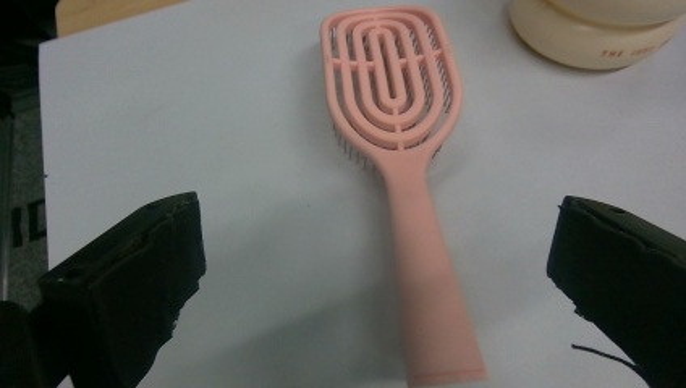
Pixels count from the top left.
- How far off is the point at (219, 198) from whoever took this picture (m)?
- I'd estimate 0.202 metres.
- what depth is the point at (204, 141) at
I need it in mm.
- Depth: 219 millimetres.
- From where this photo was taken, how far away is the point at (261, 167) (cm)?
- Maybe 20.9 centimetres.
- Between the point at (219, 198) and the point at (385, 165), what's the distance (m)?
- They're about 0.097 metres apart.
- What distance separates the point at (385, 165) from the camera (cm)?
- Around 17.8 centimetres.
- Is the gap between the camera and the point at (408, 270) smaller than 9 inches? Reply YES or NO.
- YES
